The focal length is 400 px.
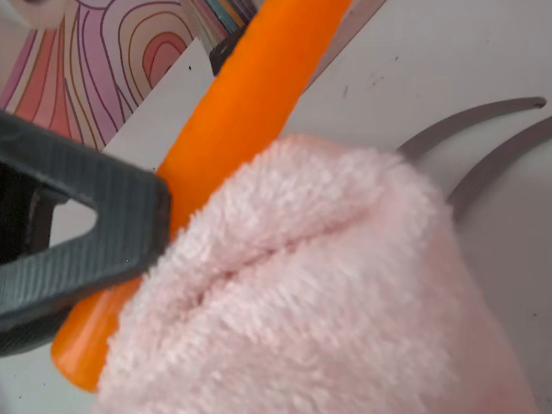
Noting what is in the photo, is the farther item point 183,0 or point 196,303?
point 183,0

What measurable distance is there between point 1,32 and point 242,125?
100 millimetres

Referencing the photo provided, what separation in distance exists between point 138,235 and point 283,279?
27 millimetres

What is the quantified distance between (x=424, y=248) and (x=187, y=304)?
36 millimetres

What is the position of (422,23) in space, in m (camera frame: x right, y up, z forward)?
(0.134, 0.167, 0.459)

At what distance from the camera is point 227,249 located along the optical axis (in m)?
0.066

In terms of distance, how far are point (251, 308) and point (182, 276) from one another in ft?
0.043

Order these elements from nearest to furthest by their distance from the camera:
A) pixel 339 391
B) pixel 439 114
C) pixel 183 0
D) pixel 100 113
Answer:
pixel 339 391
pixel 439 114
pixel 183 0
pixel 100 113

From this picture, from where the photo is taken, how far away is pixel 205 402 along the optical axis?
0.179ft

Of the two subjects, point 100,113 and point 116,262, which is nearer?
point 116,262

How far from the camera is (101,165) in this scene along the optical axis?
75 millimetres

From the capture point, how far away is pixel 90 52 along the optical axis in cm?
57.9

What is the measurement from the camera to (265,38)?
0.325 feet

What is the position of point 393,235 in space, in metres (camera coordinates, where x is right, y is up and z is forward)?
(0.015, -0.004, 0.064)

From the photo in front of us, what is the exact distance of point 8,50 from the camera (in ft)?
0.415

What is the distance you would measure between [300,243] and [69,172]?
1.86 inches

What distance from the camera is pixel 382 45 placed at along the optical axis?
0.462 m

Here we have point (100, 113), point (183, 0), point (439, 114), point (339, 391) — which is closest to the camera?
point (339, 391)

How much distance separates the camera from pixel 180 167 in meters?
0.088

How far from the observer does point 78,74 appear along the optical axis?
57.3cm

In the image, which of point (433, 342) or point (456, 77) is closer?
point (433, 342)

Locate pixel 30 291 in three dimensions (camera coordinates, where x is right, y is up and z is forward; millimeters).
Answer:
(-47, -15, 69)
